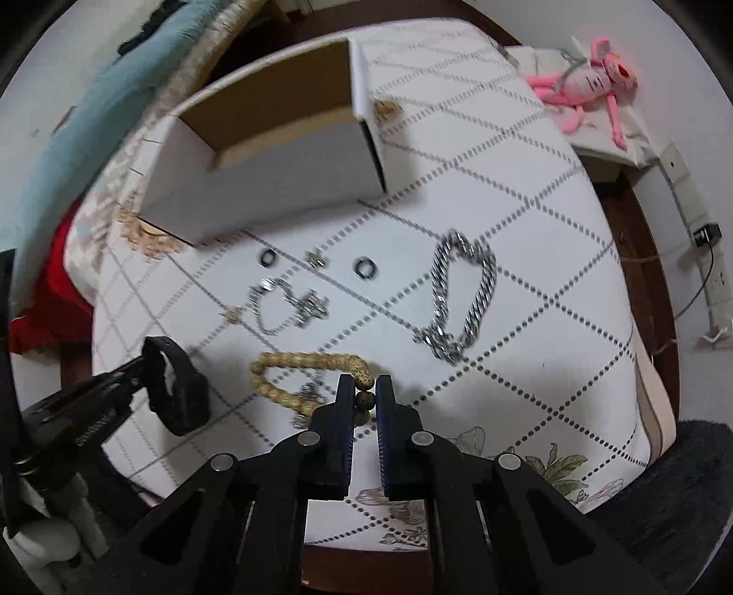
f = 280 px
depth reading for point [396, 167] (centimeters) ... 18
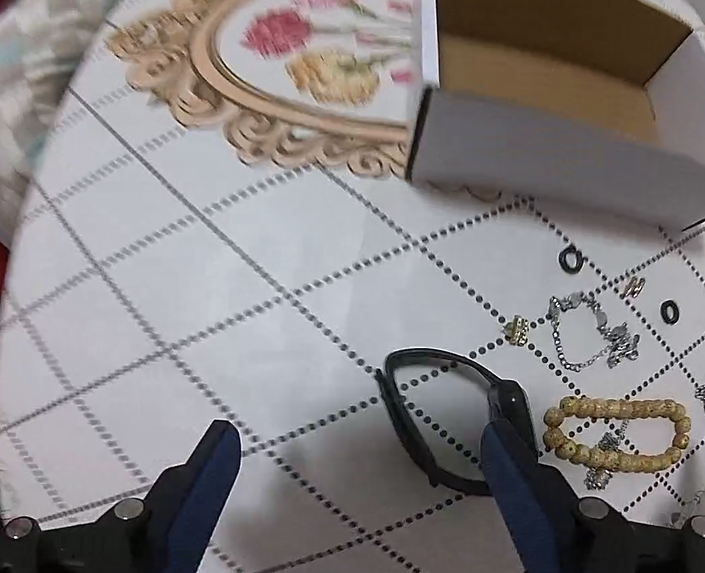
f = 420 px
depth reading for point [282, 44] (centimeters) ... 22
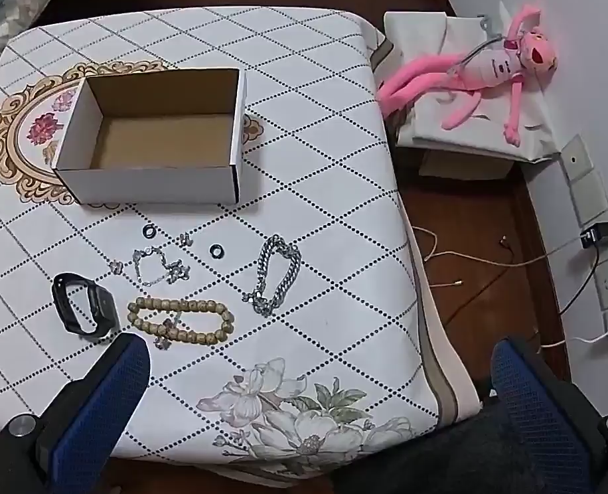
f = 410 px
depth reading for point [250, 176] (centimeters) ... 42
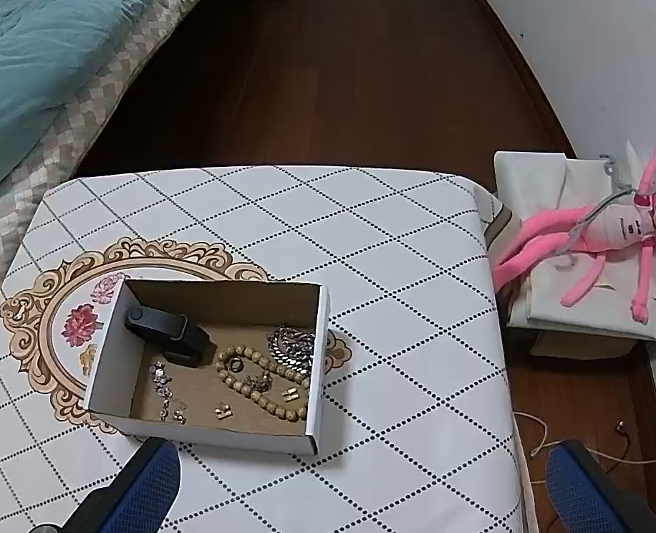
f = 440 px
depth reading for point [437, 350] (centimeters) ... 38
